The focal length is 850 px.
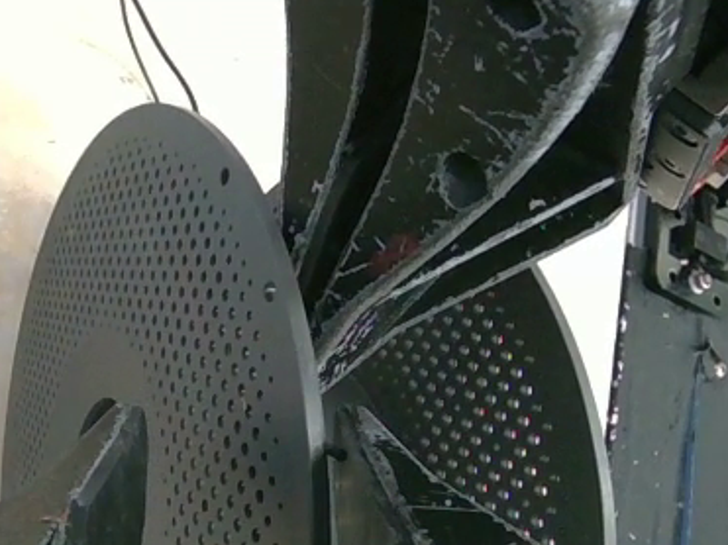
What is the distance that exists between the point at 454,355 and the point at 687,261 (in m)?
0.345

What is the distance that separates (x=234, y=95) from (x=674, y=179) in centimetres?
25.6

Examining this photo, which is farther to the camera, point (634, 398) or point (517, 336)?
point (634, 398)

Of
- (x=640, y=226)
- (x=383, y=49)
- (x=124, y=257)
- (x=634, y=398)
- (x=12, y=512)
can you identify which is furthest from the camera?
(x=640, y=226)

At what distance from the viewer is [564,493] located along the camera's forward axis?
0.695 ft

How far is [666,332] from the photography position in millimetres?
516

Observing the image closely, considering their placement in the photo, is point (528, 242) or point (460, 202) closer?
point (460, 202)

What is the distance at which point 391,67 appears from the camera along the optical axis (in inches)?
4.80

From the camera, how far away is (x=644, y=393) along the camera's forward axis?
495 mm

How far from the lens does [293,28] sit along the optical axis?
12.6 centimetres

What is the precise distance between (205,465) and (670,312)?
421mm

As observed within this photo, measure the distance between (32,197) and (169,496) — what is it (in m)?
0.187

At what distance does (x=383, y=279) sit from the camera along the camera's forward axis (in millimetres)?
138

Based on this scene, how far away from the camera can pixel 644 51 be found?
99mm

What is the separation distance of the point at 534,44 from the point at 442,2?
0.013m

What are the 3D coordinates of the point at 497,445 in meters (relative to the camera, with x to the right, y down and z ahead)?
(0.033, 0.044, 0.221)

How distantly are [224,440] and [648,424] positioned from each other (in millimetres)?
390

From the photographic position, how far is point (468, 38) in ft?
0.327

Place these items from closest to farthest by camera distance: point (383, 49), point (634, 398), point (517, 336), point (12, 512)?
point (12, 512), point (383, 49), point (517, 336), point (634, 398)

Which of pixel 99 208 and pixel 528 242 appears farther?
pixel 99 208

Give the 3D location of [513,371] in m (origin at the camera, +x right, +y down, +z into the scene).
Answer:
(0.037, 0.025, 0.222)

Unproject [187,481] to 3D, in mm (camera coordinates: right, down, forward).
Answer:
(-34, 40, 159)

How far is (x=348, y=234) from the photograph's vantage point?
14.5 cm
